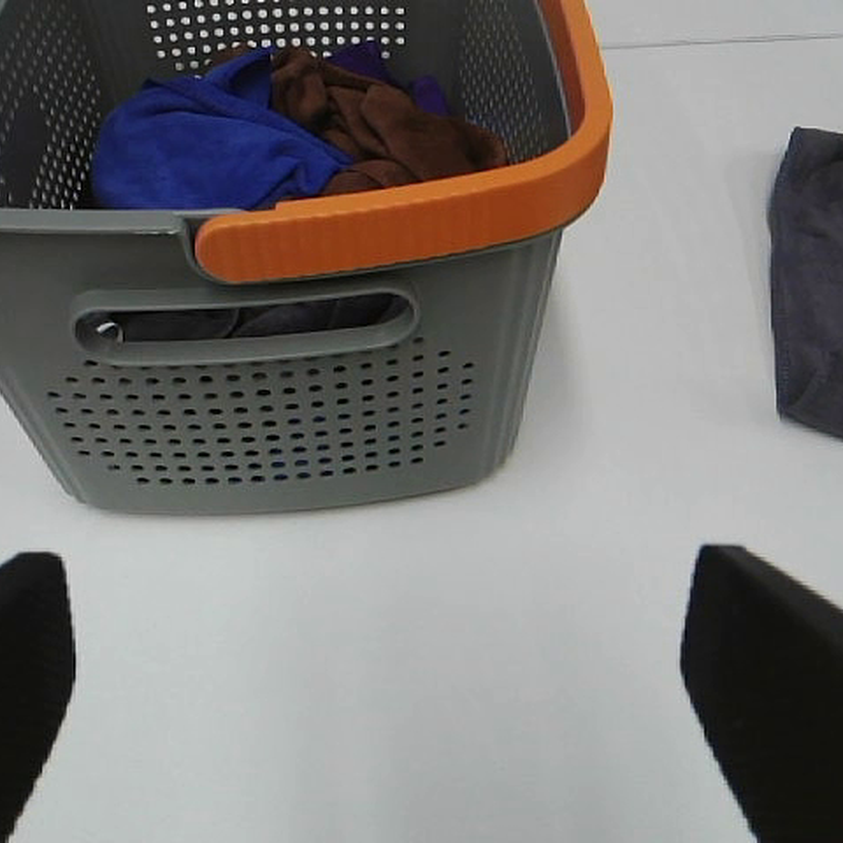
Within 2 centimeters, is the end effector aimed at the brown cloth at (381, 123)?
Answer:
No
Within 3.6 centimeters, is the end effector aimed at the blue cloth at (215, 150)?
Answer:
No
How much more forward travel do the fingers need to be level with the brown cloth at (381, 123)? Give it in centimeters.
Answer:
39.1 centimeters
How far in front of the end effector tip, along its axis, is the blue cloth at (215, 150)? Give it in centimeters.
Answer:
39.5 centimeters
